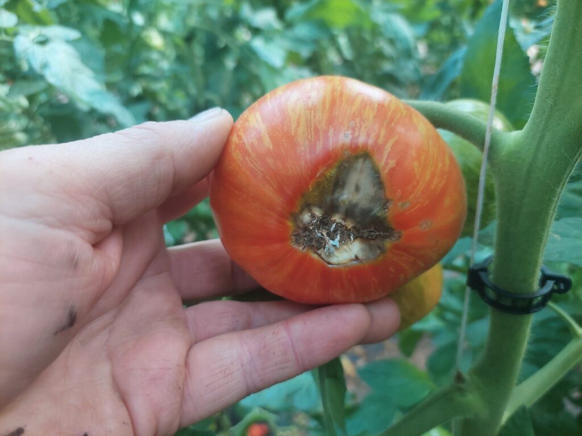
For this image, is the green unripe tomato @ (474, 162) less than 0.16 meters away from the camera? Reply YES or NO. NO
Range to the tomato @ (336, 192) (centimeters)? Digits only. 21.1
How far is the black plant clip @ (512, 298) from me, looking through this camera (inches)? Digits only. 8.5
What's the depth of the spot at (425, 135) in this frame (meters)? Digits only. 0.204
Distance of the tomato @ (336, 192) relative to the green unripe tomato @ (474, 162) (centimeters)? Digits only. 6.2
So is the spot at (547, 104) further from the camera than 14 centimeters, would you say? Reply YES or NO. YES
